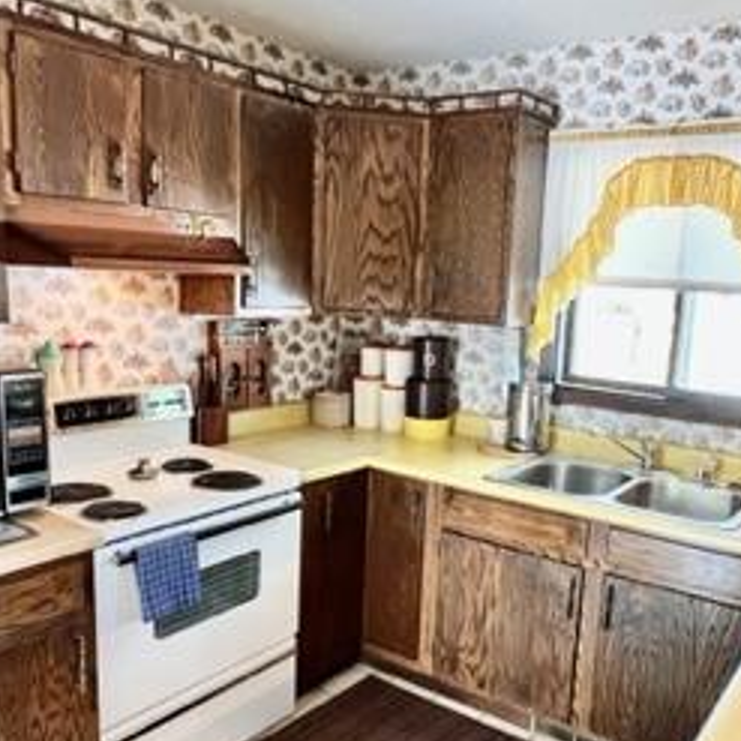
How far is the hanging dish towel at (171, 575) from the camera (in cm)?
211.5
